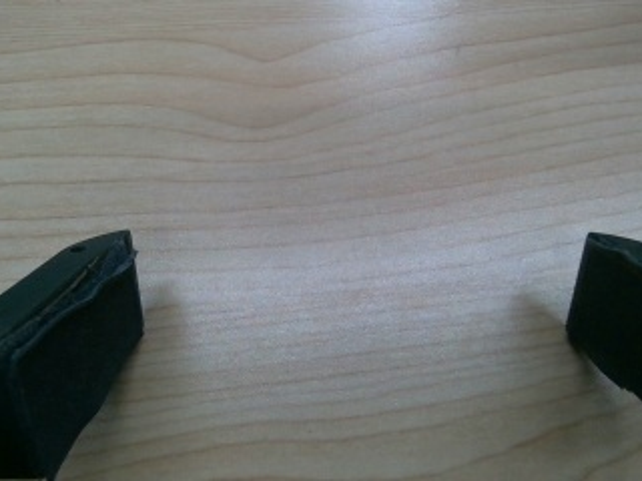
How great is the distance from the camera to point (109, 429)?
0.09 m

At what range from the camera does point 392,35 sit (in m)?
0.13

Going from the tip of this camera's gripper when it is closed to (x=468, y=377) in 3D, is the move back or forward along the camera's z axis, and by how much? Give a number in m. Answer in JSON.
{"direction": "back", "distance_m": 0.019}

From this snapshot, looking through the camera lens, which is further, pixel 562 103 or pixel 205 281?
pixel 562 103

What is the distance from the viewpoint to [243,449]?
8.6 centimetres

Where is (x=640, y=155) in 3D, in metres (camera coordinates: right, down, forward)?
(0.085, -0.023, 0.117)

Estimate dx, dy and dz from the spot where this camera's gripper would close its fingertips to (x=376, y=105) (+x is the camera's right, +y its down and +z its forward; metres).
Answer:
(0.009, -0.040, 0.010)

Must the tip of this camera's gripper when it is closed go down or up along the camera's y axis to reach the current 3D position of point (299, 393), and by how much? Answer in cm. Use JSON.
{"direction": "down", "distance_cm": 3.0}

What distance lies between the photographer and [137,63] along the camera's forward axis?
12.6cm

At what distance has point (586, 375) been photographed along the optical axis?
9.4 cm

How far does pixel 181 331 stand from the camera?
0.314 feet

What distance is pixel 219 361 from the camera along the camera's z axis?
9.3cm

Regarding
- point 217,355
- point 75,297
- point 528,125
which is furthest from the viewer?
point 528,125

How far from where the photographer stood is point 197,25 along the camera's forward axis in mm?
133

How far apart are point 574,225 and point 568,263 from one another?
0.035 ft

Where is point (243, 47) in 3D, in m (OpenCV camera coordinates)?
(-0.023, -0.058, 0.129)

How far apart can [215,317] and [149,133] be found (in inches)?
2.17

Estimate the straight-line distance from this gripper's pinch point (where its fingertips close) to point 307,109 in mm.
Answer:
41

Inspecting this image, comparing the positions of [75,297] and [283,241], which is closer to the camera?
[75,297]

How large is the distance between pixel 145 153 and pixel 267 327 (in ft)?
0.19

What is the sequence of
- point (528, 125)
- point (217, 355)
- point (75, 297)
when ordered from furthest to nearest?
point (528, 125), point (217, 355), point (75, 297)

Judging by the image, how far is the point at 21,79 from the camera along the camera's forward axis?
12.3 cm

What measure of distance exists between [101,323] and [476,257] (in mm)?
81

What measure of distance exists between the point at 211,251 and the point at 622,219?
101 mm

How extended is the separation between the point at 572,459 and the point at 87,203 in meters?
0.12

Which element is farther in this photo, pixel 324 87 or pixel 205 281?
pixel 324 87

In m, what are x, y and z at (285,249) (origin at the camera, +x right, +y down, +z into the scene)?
(-0.008, 0.002, 0.104)
